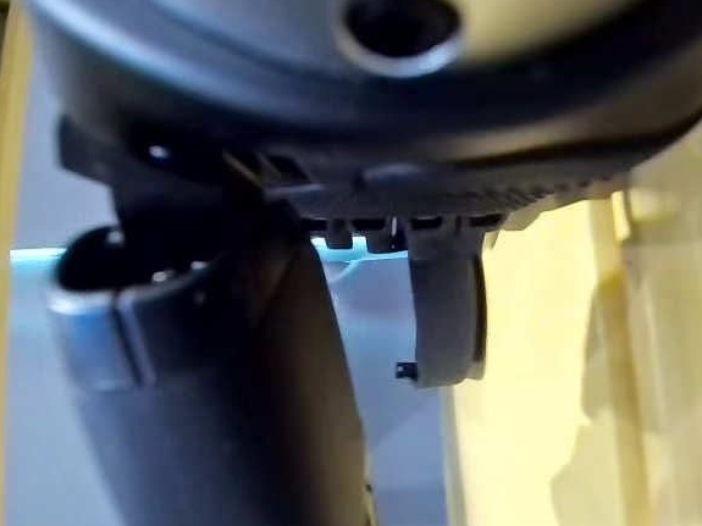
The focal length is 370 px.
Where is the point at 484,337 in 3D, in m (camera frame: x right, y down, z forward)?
(0.070, 0.039, 0.189)

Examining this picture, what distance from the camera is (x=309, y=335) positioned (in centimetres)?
6.0

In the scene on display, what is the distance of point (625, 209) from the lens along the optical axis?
0.086 metres

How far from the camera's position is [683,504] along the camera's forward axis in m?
0.069

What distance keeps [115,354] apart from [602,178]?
8.5 centimetres

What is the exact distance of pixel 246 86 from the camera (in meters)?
0.050

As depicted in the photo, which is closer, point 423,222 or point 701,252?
point 701,252

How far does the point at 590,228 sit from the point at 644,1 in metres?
0.065

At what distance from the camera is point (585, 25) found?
0.046m

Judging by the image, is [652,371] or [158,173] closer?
[158,173]

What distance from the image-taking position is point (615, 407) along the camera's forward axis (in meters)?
0.091

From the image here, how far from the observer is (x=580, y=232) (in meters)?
0.103

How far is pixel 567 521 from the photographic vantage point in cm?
11.7

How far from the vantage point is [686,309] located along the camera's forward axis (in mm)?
70

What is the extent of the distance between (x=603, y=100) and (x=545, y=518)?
0.151 meters

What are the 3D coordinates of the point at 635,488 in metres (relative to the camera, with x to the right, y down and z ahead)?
(0.069, 0.055, 0.084)

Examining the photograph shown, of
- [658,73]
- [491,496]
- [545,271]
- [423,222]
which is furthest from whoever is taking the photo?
[491,496]

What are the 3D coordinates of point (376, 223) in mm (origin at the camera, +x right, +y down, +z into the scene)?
(7, -10, 98)

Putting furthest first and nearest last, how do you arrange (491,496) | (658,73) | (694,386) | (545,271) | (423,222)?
(491,496) → (545,271) → (423,222) → (694,386) → (658,73)

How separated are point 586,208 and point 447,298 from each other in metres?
0.085
